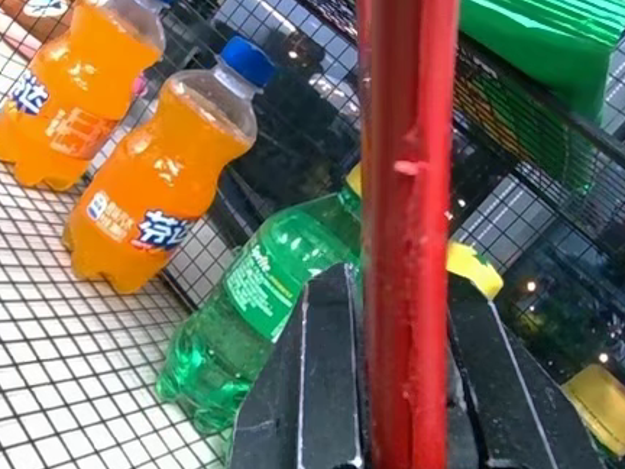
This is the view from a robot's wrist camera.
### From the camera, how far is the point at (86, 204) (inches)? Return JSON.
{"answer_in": 12.5}

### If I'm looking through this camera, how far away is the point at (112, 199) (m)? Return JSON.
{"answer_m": 0.310}

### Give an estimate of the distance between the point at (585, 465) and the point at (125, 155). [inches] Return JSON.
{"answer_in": 11.5}

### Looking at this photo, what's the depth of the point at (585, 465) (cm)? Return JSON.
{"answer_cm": 6.1}

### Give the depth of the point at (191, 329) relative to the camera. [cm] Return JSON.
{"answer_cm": 29.7}

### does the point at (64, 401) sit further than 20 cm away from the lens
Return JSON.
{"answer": true}

